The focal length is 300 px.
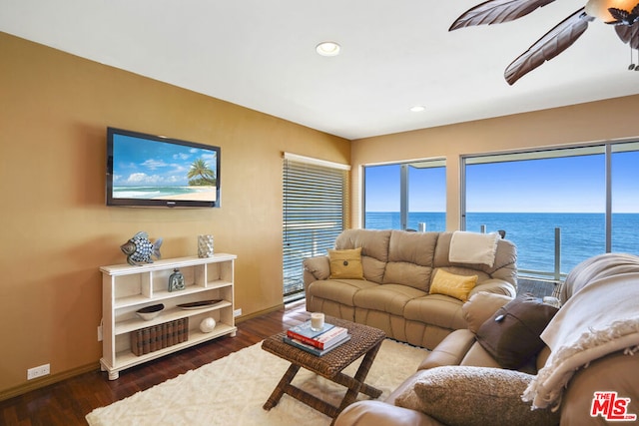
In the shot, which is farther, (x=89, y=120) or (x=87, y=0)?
(x=89, y=120)

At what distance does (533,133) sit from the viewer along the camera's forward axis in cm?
379

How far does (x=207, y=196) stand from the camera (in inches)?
128

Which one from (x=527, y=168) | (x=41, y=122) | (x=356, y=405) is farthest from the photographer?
(x=527, y=168)

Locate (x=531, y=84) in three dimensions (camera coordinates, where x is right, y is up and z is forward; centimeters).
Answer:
(212, 129, 299)

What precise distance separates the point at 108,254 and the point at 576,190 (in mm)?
5241

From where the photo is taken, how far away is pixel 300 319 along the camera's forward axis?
147 inches

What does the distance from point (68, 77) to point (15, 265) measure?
4.97ft

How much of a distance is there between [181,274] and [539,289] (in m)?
4.23

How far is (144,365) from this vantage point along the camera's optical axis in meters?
2.60

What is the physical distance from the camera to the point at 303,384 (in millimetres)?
2266

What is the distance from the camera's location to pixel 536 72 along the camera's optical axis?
8.95ft

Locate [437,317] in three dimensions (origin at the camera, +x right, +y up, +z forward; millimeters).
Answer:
(1068, -947, 2703)

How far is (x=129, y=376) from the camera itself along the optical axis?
2.44 meters

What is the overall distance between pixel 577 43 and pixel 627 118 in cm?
176

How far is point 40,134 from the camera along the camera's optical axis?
2.29m

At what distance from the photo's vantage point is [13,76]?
218cm

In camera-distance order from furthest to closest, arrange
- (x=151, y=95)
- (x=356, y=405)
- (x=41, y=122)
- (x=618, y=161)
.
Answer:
1. (x=618, y=161)
2. (x=151, y=95)
3. (x=41, y=122)
4. (x=356, y=405)

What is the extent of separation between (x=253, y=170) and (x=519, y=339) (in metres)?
3.20

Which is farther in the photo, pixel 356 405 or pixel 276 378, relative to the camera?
pixel 276 378

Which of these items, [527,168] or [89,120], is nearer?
[89,120]

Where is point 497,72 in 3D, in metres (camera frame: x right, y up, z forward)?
(1.64, 1.29, 2.75)

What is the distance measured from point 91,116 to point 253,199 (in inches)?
71.4
